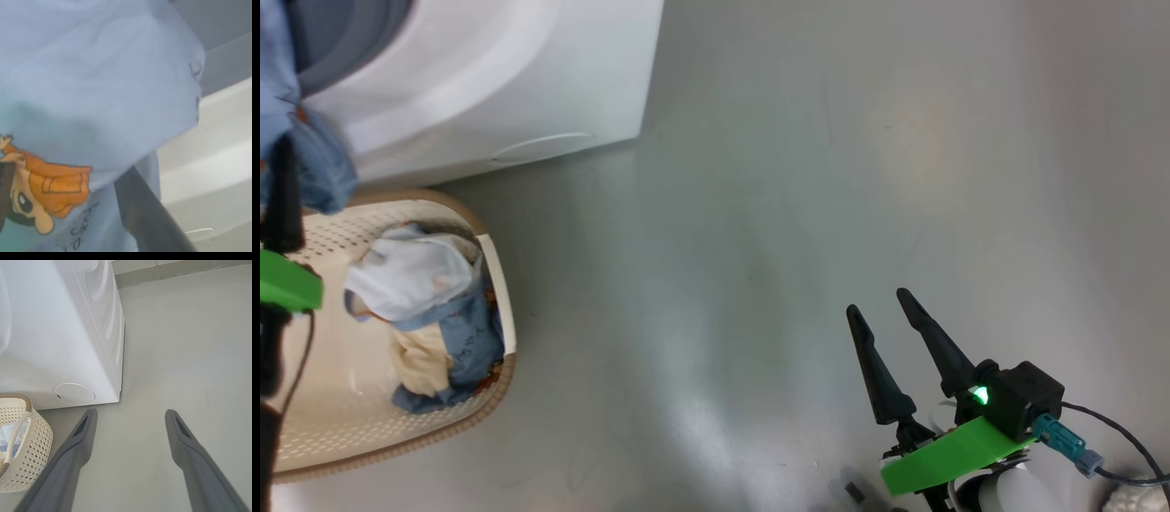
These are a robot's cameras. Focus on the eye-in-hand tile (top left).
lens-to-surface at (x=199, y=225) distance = 0.300 metres.
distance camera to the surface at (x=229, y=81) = 0.115 metres.
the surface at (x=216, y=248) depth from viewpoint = 0.443 metres.
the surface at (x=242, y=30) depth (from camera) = 0.113 metres.
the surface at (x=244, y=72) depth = 0.114 metres.
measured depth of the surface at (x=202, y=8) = 0.130 metres.
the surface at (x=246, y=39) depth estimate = 0.110 metres.
